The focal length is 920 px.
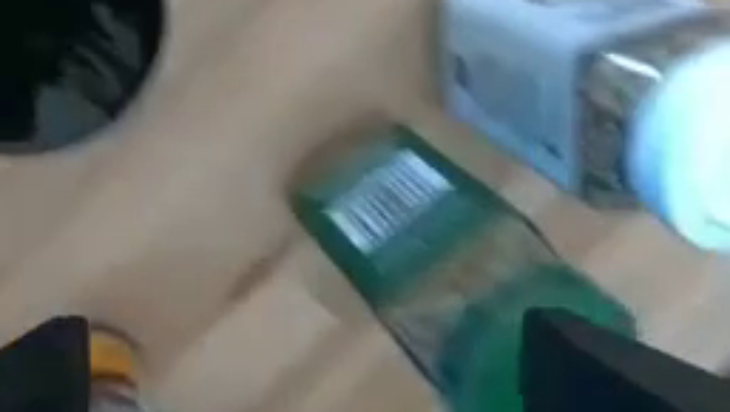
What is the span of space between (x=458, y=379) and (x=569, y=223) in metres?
0.148

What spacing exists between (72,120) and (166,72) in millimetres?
126

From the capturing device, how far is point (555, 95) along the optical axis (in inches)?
8.94

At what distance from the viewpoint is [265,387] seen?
1.057 feet

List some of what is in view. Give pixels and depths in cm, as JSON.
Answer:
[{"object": "white-lidded jar", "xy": [649, 120], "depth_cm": 20.1}, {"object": "green-lidded jar", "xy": [438, 274], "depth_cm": 22.0}, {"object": "black-lidded jar", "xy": [15, 1], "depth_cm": 12.9}]

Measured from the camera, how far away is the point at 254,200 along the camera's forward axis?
0.948ft

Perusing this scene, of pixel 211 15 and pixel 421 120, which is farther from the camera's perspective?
pixel 421 120

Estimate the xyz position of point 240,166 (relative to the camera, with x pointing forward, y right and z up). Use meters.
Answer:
(0.282, -0.039, 0.012)

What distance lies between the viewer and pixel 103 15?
133 millimetres

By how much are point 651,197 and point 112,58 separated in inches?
4.81

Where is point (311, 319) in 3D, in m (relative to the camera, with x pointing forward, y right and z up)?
(0.317, -0.019, -0.039)

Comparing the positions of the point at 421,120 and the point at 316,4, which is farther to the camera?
the point at 421,120

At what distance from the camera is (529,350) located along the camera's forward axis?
107 mm

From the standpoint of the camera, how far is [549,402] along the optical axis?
10.2 cm

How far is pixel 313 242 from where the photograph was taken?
30.4 cm

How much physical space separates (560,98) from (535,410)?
0.131 metres

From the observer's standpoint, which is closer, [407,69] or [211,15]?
[211,15]

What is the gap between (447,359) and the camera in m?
0.209
